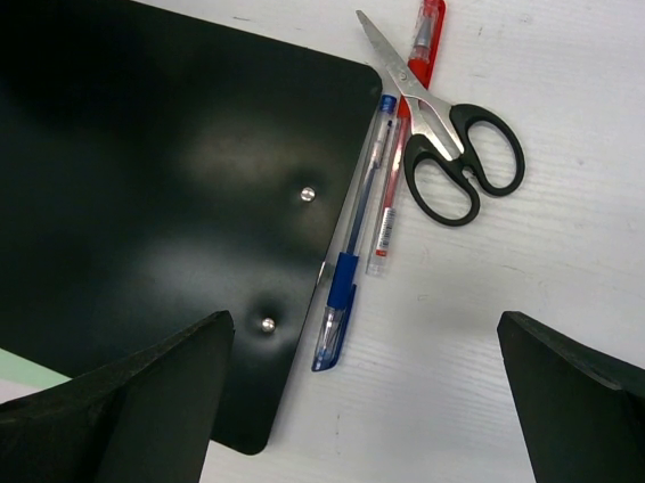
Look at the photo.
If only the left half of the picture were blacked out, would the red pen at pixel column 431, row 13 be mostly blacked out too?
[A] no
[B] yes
[A] no

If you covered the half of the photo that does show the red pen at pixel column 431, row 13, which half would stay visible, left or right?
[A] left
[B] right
[A] left

